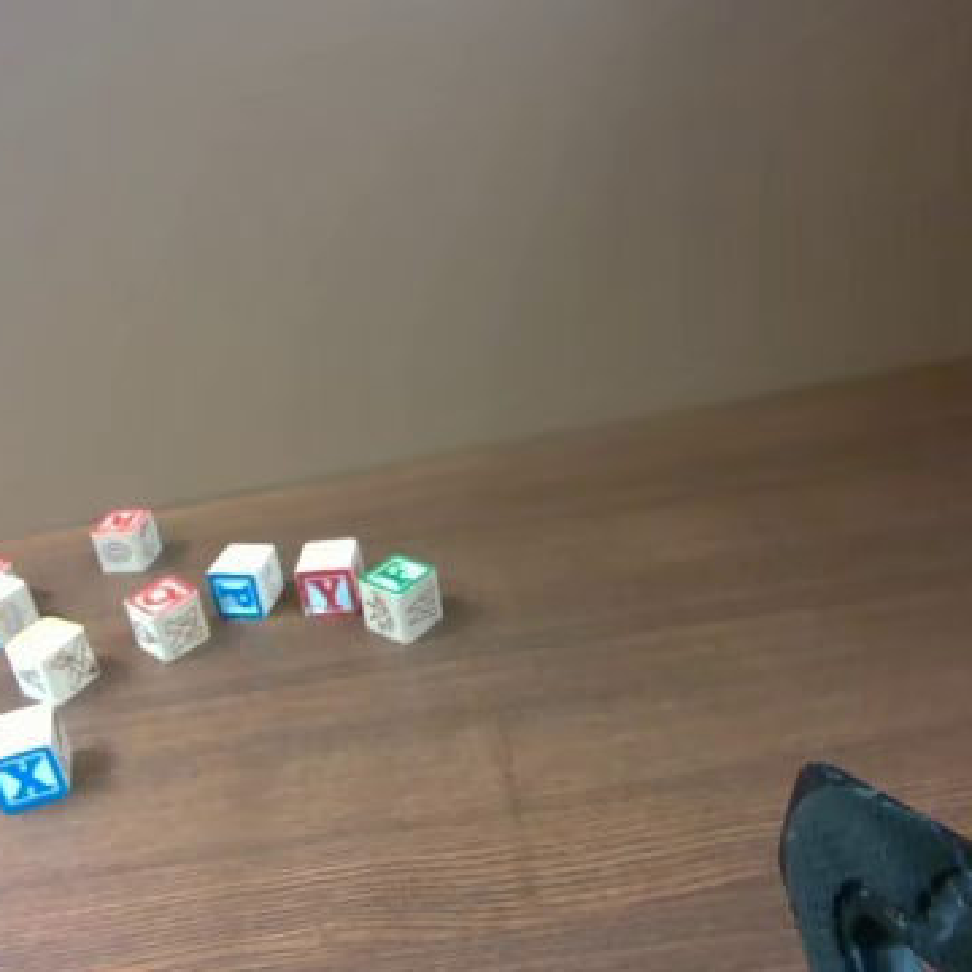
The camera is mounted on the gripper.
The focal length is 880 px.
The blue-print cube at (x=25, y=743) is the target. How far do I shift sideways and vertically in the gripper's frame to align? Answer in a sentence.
The in-plane displacement from the gripper axis to the blue-print cube at (x=25, y=743) amounts to 14.3 cm to the left and 18.1 cm down.
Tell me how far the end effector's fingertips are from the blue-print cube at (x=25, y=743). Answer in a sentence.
Measured at the fingertips, my distance to the blue-print cube at (x=25, y=743) is 31.6 cm.
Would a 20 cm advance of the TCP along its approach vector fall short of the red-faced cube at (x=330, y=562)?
Yes
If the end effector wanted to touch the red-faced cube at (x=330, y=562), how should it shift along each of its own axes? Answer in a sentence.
In the gripper's own frame, the offset from the fingertips to the red-faced cube at (x=330, y=562) is 1.9 cm to the left, 15.9 cm down and 33.2 cm forward.
